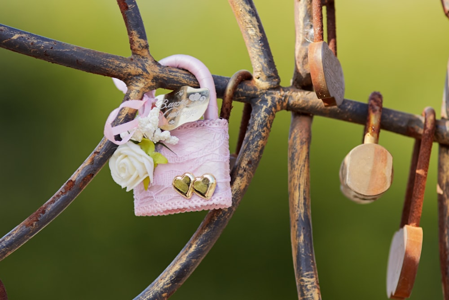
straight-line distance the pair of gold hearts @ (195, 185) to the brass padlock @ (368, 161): 12 centimeters.
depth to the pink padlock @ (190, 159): 47 centimeters.
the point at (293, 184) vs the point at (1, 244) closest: The point at (1, 244).
